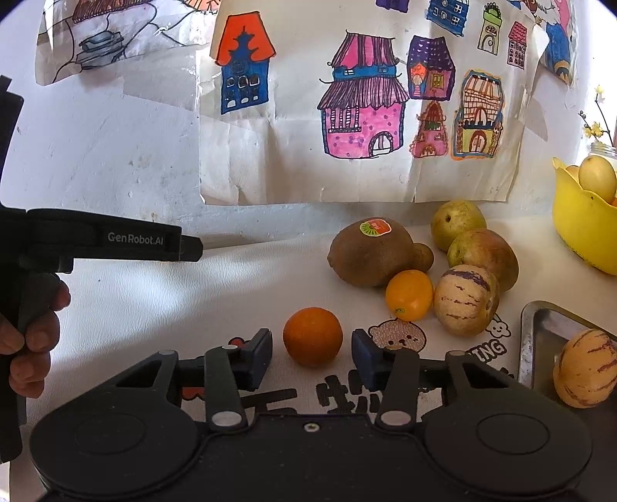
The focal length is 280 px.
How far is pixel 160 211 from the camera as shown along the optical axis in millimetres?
220

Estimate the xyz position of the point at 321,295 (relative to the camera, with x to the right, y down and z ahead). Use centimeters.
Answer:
(0.7, 2.1, 20.8)

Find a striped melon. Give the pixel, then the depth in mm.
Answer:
(467, 299), 156 mm

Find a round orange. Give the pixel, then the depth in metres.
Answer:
(312, 336), 0.147 metres

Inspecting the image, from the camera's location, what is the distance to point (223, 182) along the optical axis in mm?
202

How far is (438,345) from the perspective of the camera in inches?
6.79

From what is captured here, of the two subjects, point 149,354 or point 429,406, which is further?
point 149,354

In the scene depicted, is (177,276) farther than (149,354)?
Yes

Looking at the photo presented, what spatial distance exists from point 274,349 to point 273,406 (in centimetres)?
3.8

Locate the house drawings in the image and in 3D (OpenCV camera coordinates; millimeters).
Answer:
[363,111], at (43, -128, 212)

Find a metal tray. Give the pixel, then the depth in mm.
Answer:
(540, 328), 173 mm

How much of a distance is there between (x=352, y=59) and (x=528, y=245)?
0.291 metres

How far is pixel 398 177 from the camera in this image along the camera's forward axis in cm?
24.9

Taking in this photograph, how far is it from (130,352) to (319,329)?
123 mm

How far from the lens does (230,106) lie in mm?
187

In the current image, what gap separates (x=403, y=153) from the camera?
238 millimetres

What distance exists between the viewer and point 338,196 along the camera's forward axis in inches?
9.48

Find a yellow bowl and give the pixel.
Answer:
(578, 228)

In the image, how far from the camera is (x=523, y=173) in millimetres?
307

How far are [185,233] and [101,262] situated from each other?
0.091 m

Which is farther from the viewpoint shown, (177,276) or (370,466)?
(177,276)

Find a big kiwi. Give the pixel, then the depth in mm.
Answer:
[370, 255], 190 mm

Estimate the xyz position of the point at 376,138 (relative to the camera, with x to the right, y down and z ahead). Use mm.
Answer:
(56, -110, 227)
